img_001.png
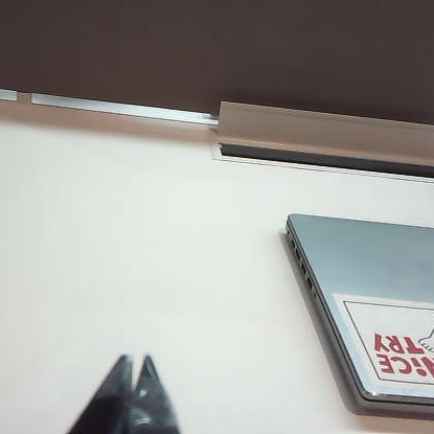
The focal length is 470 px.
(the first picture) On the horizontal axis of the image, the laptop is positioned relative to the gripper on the right.
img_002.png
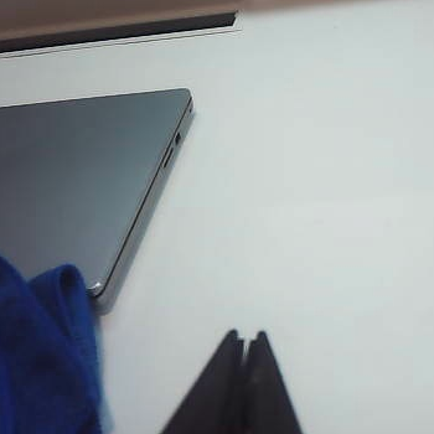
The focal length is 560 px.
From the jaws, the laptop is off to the left as seen in the photo.
